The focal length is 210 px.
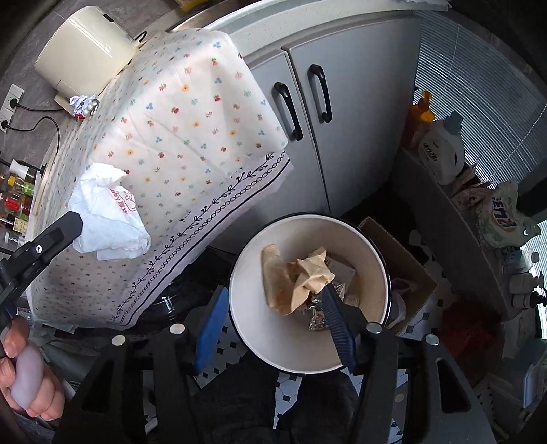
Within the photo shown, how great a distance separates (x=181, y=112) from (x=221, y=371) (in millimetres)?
1217

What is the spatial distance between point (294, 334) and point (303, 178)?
0.348m

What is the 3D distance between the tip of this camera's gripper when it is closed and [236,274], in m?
0.212

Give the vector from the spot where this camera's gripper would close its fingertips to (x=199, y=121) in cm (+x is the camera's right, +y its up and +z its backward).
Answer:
(-8.3, 16.1, -6.9)

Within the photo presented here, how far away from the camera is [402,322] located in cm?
44.8

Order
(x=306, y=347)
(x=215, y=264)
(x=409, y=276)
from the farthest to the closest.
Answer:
(x=215, y=264), (x=409, y=276), (x=306, y=347)

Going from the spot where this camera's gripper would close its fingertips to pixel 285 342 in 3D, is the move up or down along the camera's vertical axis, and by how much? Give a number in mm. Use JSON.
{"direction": "down", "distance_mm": 167}

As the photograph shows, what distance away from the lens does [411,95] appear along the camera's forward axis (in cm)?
36.5

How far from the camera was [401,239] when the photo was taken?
0.851 m

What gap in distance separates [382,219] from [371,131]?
22.05 inches

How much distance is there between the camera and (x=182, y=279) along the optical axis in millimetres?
672

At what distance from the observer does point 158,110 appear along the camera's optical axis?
0.161 m

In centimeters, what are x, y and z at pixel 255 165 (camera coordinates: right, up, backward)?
(-2.8, 10.8, -31.8)

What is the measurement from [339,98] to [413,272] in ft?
1.585

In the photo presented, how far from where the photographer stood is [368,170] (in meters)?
0.624

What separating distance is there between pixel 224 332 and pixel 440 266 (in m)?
1.163

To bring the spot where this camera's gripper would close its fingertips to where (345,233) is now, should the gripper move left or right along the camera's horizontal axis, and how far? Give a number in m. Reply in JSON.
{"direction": "right", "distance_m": 0.105}

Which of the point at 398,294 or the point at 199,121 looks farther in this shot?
the point at 398,294

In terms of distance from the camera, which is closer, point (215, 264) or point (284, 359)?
point (284, 359)

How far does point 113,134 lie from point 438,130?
2.310 ft

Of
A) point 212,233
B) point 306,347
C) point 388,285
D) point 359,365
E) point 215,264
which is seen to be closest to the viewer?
point 359,365

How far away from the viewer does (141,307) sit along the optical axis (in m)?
0.461

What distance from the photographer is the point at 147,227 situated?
278 millimetres

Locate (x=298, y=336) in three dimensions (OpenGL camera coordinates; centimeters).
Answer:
(5.2, -21.5, -40.2)

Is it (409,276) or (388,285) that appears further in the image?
(409,276)

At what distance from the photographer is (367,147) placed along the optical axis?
491 mm

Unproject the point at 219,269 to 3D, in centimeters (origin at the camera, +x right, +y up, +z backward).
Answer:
(-18.2, -12.0, -68.6)
